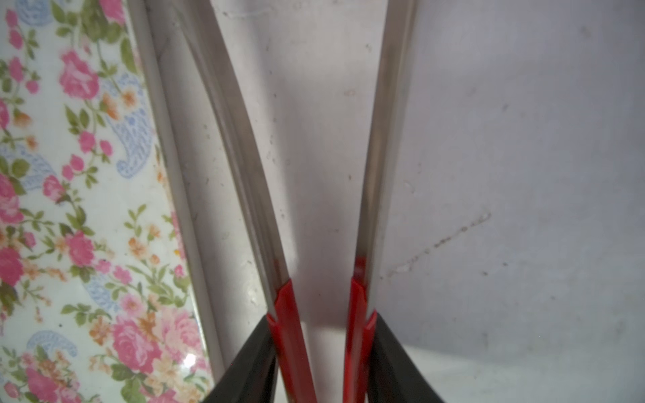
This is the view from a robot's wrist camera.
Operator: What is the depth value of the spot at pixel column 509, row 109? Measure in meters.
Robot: About 0.074 m from the camera.
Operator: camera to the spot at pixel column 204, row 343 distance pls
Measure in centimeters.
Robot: Roughly 10.9 cm from the viewpoint.
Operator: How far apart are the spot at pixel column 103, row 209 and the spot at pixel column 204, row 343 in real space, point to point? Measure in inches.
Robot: Approximately 3.0 in.
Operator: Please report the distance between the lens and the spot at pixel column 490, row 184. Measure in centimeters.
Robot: Looks like 7.9 cm.
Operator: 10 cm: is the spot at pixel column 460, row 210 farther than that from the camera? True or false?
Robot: false
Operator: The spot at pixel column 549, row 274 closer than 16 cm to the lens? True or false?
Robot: true
